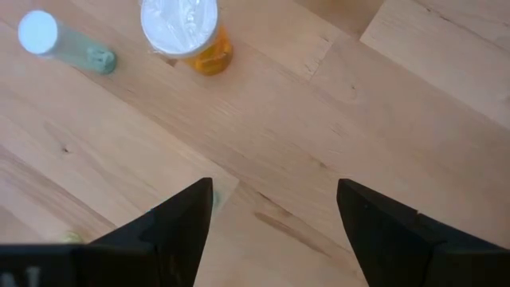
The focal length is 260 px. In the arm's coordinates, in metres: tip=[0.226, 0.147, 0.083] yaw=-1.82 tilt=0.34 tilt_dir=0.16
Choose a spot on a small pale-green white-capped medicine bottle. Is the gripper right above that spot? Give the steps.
Small pale-green white-capped medicine bottle: at (50, 40)
Spot straight below the gripper: (284, 161)
Gap right in the image: about -0.142 m
Gap up in the image: about 0.080 m
Image right, in the arm's axes = (cos(yaw), sin(yaw)) = (cos(-1.82), sin(-1.82)) = (-0.247, -0.969)
Image up, in the arm's axes = (-sin(yaw), cos(yaw)) = (0.969, -0.247)
Move = gap right * image right + gap up * image up = -0.142 * (-0.247, -0.969) + 0.080 * (0.969, -0.247) = (0.113, 0.118) m
Target = tip + move = (0.226, 0.147) + (0.113, 0.118) = (0.339, 0.265) m
Length of the move = sqrt(0.113^2 + 0.118^2) = 0.163 m
Lined up (within 0.02 m)? 0.163 >= 0.02, so no
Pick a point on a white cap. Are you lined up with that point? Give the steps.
White cap: at (37, 28)
Spot straight below the gripper: (284, 161)
Gap right in the image: about -0.150 m
Gap up in the image: about 0.088 m
Image right, in the arm's axes = (cos(yaw), sin(yaw)) = (cos(-1.82), sin(-1.82)) = (-0.247, -0.969)
Image up, in the arm's axes = (-sin(yaw), cos(yaw)) = (0.969, -0.247)
Move = gap right * image right + gap up * image up = -0.150 * (-0.247, -0.969) + 0.088 * (0.969, -0.247) = (0.122, 0.124) m
Target = tip + move = (0.226, 0.147) + (0.122, 0.124) = (0.348, 0.271) m
Length of the move = sqrt(0.122^2 + 0.124^2) = 0.174 m
Lined up (within 0.02 m)? 0.174 >= 0.02, so no
